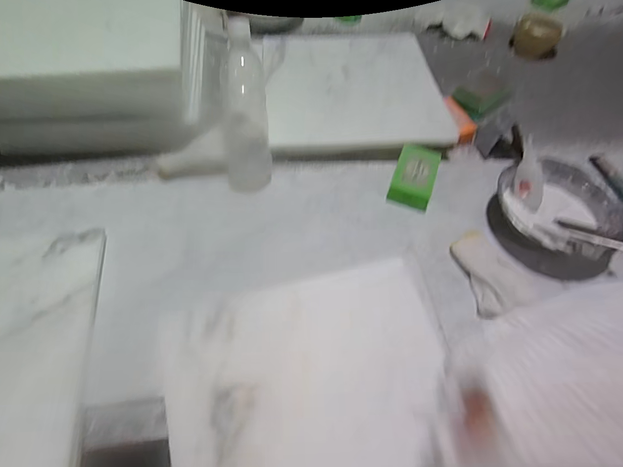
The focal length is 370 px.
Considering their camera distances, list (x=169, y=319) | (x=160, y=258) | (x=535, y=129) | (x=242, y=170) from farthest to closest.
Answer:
(x=535, y=129) → (x=242, y=170) → (x=160, y=258) → (x=169, y=319)

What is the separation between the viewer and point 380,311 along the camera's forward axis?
45.1cm

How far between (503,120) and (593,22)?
1.955 ft

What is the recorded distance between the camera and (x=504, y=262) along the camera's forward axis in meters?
0.486

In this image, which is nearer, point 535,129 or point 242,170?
point 242,170

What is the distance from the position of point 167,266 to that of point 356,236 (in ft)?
0.823

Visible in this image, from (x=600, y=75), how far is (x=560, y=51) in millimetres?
102

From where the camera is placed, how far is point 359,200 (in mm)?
542

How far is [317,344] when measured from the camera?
1.369 ft

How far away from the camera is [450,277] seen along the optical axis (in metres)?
0.479

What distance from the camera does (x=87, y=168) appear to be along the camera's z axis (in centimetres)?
55.4

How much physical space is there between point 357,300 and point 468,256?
0.164 metres

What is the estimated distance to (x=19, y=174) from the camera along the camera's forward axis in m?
0.539

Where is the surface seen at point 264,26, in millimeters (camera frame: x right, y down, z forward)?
(-101, -447, 793)

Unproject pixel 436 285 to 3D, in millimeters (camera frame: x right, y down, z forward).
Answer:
(160, 67, 474)

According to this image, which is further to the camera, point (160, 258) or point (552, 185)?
point (552, 185)

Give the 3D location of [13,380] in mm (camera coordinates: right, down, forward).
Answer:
(-303, 150, 366)

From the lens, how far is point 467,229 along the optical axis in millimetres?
525

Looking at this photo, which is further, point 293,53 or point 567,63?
point 567,63

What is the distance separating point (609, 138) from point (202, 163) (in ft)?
2.313

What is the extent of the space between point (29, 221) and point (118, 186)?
11.8 cm

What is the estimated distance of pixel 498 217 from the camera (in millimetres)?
540

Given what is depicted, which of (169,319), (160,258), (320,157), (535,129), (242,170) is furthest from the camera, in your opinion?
(535,129)
